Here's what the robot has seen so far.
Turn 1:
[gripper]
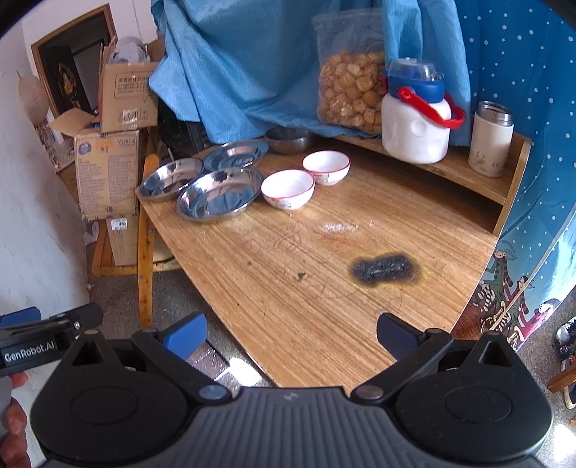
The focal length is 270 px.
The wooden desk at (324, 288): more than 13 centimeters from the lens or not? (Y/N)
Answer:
Y
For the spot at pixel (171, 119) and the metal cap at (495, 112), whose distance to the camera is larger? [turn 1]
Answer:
Farther: the spot at pixel (171, 119)
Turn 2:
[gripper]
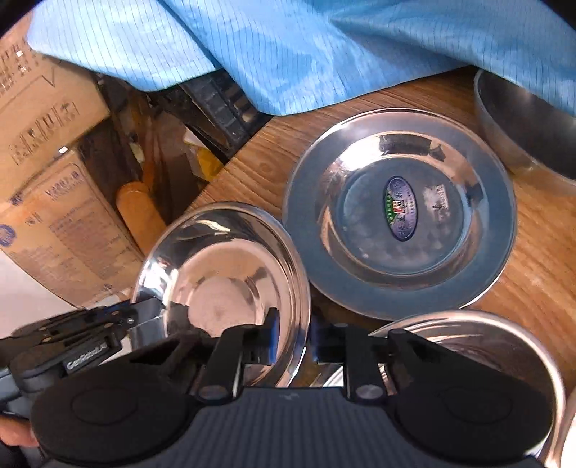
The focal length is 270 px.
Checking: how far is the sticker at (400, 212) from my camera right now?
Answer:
I'd estimate 18.3 centimeters.
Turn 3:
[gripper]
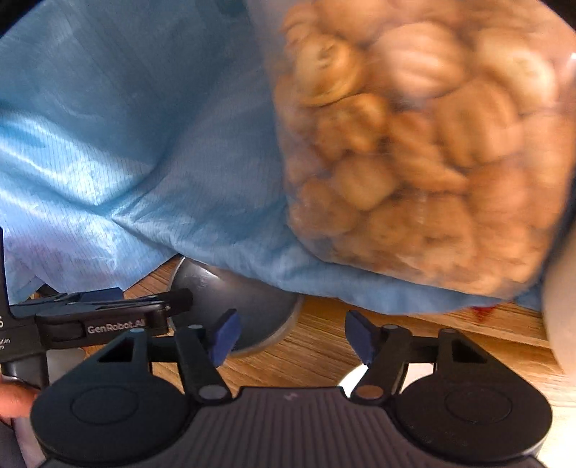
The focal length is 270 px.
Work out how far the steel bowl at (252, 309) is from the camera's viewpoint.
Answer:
The depth is 19.0 centimeters.
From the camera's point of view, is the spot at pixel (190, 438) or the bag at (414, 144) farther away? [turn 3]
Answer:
I think the bag at (414, 144).
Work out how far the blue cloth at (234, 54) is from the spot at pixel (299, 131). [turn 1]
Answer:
Around 28.8 centimeters.
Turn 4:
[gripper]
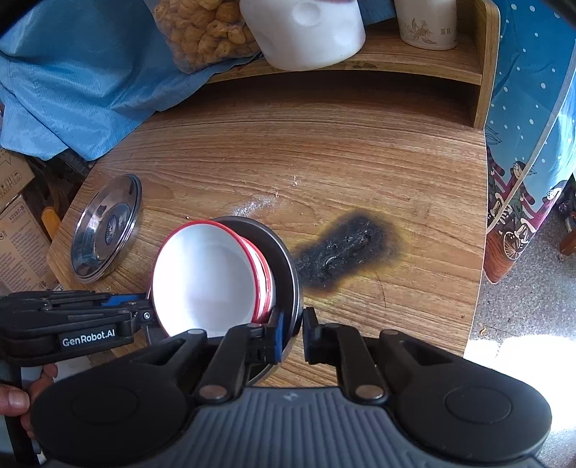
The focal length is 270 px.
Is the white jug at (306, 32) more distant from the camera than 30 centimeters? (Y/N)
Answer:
N
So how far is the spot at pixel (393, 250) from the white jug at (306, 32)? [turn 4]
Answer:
It's about 20.0 centimeters.
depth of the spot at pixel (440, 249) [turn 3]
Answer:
Maybe 10.0 centimeters.
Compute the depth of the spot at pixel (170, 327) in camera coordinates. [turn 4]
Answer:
It's 15.0 centimeters away.
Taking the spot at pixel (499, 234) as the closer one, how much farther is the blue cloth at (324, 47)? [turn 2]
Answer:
by 7.6 centimeters
